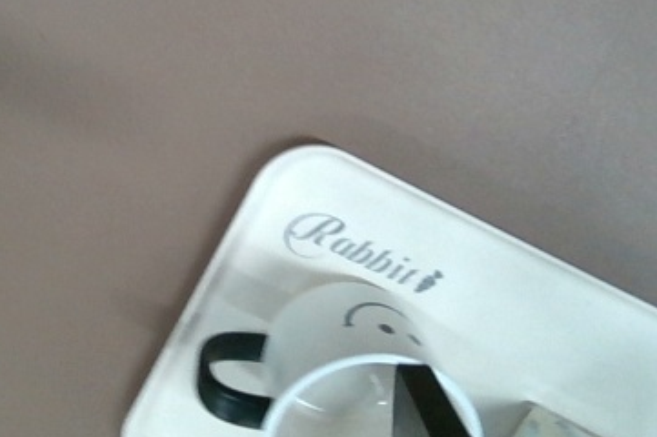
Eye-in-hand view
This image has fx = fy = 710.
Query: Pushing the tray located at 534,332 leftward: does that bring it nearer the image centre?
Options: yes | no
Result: yes
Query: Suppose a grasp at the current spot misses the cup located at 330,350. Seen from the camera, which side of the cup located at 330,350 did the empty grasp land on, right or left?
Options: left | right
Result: left
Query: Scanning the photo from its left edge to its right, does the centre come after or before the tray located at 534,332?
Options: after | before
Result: before
